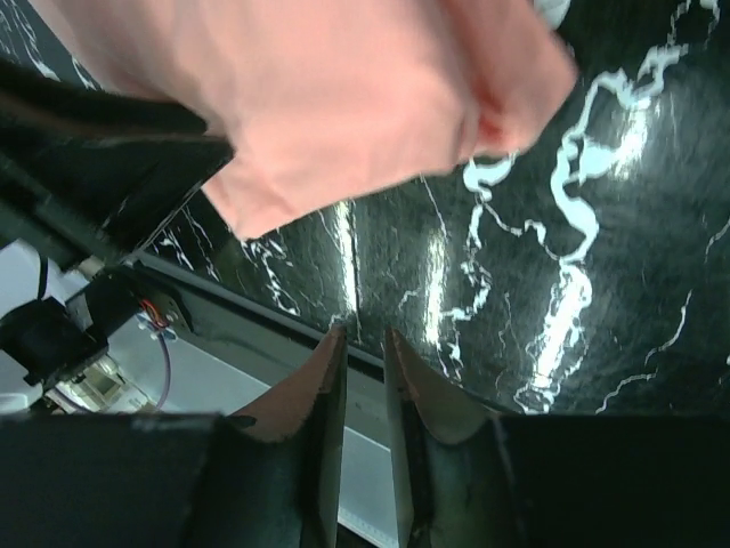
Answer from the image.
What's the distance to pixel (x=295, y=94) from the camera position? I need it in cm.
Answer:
19.0 centimetres.
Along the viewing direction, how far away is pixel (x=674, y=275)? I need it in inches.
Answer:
7.6 inches.
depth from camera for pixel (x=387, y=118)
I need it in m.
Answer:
0.176 metres.
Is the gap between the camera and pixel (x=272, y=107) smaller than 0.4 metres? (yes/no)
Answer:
Yes.
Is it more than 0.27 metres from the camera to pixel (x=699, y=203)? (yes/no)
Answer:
No.
